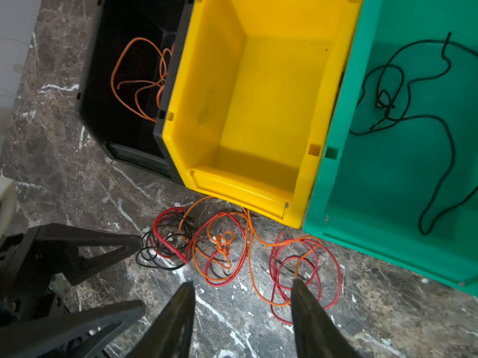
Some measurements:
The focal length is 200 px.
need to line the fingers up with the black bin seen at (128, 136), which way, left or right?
Left.
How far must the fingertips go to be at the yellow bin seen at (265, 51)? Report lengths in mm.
215 millimeters.
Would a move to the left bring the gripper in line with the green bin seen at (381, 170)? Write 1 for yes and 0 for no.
0
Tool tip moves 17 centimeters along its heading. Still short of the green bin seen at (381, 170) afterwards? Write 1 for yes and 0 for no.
0
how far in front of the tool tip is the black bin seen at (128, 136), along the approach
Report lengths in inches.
7.5 inches.
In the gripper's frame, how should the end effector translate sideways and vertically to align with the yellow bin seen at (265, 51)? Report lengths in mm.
Right by 27 millimeters and up by 104 millimeters.
